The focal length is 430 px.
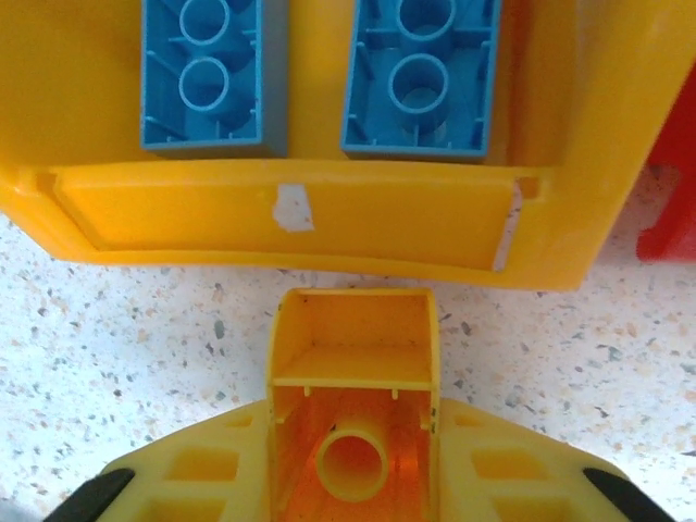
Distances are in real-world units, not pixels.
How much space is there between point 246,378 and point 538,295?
0.279ft

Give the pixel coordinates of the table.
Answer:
(131, 326)

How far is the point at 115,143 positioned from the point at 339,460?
3.61 inches

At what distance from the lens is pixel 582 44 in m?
0.057

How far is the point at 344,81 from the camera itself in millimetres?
118

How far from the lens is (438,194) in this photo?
0.072 m

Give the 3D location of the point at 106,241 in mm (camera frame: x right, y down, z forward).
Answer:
(-55, -5, 95)

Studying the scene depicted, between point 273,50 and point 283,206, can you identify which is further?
point 273,50

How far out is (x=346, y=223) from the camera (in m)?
0.081

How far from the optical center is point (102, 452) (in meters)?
0.135

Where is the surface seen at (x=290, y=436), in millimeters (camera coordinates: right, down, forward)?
(-10, 29, 73)

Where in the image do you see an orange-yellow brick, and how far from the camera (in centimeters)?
[353,371], 8.4 centimeters

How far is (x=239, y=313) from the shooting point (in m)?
0.126

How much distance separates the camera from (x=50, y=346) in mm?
139

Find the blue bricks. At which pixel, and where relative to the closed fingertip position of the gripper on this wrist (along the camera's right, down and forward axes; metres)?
(207, 71), offset (-0.037, -0.083, 0.012)

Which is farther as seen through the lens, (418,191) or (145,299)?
(145,299)

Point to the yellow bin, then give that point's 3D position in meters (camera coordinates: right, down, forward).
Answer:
[294,212], at (-0.011, -0.010, 0.082)

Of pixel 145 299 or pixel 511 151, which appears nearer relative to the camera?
pixel 511 151

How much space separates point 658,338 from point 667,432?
0.023m

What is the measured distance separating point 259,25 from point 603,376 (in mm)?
119

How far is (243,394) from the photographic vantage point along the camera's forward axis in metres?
0.126
